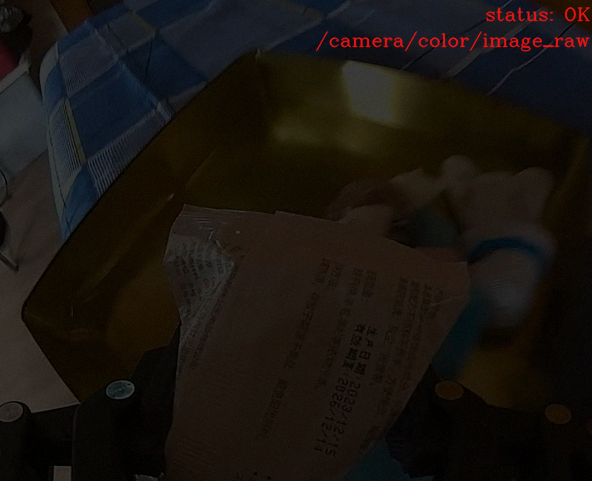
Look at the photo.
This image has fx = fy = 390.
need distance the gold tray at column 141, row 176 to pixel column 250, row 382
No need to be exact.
Around 9 inches, point to point.
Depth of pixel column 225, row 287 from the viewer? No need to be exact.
I'd estimate 3 inches.
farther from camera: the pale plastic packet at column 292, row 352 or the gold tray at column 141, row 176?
The gold tray is further.
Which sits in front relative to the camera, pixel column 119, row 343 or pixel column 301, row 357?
Pixel column 301, row 357 is the nearer one.
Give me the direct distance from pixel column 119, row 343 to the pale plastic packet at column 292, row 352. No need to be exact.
Around 8 inches.
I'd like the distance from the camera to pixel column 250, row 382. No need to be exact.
About 3 inches.
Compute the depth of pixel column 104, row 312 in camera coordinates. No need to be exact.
Around 10 inches.
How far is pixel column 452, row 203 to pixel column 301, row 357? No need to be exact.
~7 inches
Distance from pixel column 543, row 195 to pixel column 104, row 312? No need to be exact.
Close to 12 inches.
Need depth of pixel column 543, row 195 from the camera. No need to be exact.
Estimated at 8 inches.
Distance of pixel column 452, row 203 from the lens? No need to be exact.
It's about 9 inches away.
